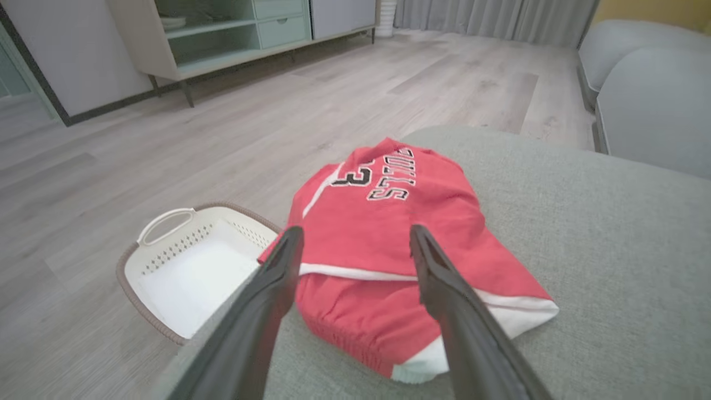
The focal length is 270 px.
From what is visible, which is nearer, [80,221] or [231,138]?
[80,221]

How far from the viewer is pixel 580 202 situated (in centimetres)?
23.6

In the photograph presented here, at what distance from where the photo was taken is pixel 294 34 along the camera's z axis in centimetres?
175.6

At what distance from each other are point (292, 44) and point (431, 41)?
1.597 metres

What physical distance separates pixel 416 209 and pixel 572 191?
0.577 feet

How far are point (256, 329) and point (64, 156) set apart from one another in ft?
4.994

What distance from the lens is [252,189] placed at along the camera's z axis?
34.32 inches

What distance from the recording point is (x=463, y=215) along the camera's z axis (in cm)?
19.3

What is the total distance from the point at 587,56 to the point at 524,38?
145.6 centimetres

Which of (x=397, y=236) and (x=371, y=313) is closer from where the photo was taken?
(x=371, y=313)

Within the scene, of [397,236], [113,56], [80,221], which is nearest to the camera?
[397,236]

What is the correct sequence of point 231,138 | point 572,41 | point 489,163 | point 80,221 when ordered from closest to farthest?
point 489,163, point 80,221, point 231,138, point 572,41

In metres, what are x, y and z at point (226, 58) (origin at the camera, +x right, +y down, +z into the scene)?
(-0.699, -0.834, 1.452)

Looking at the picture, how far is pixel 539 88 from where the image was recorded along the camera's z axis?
5.282 feet

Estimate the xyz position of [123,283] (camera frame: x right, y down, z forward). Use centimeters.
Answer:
(-37.9, 11.6, 43.1)

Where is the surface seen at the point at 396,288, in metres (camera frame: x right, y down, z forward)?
(0.023, 0.042, 0.152)

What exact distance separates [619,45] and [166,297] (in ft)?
6.548

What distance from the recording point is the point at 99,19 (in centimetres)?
117.1

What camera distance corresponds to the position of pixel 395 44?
8.381 ft

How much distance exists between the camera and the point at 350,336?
0.141 meters

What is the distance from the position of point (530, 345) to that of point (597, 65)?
1.819m

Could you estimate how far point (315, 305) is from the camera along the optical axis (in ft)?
0.515
